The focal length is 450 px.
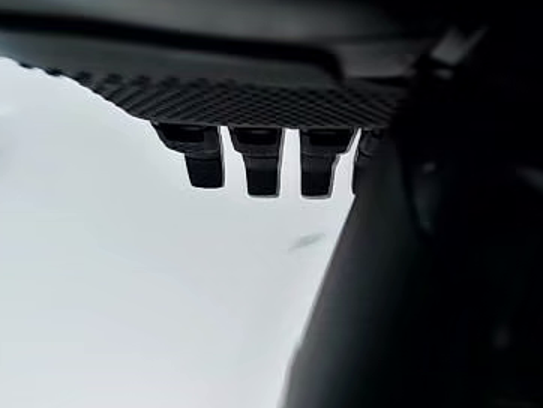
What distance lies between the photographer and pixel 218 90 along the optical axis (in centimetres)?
7.6

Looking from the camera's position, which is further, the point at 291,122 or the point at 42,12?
the point at 291,122

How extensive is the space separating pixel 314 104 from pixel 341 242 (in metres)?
0.023

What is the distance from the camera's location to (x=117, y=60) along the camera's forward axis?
66 millimetres

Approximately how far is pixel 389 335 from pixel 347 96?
0.037 meters

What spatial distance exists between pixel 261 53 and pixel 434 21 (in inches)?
0.84

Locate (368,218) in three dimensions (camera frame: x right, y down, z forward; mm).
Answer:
(14, 2, 64)

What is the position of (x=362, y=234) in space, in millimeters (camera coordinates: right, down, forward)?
(13, 4, 65)

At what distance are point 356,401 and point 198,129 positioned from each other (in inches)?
3.20

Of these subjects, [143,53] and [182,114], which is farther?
[182,114]

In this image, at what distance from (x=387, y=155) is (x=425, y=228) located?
0.040ft

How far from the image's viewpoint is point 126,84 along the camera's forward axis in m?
0.076

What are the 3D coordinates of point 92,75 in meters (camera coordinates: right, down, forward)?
(-0.027, -0.019, 0.073)

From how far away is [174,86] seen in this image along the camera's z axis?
0.075 metres

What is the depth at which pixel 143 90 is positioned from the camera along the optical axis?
3.07 inches

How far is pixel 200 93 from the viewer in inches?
3.07

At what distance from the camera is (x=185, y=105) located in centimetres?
8.4

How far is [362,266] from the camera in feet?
0.212

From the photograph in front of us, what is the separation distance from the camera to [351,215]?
0.070m

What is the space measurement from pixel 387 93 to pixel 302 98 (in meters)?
0.014

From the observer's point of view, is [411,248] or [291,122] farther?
[291,122]
